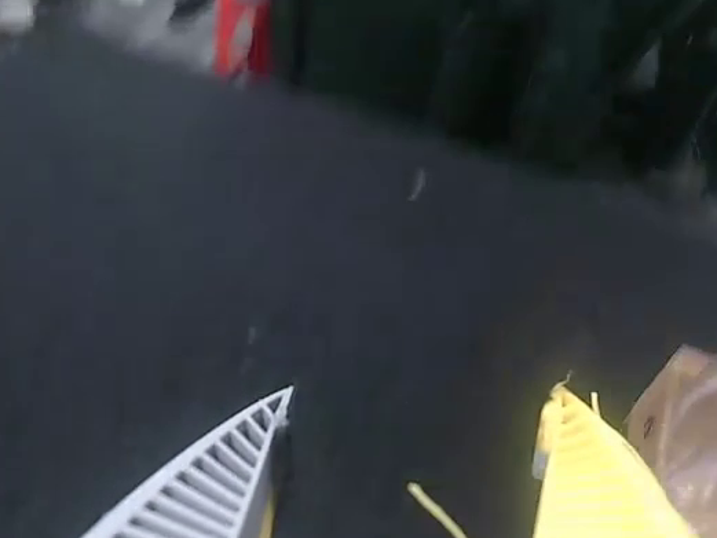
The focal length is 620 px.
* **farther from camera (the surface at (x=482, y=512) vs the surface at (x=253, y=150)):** The surface at (x=253, y=150).
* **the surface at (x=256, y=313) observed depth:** 338 millimetres.
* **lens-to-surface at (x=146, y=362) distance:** 313 millimetres.
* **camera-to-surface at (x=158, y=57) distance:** 491 millimetres.
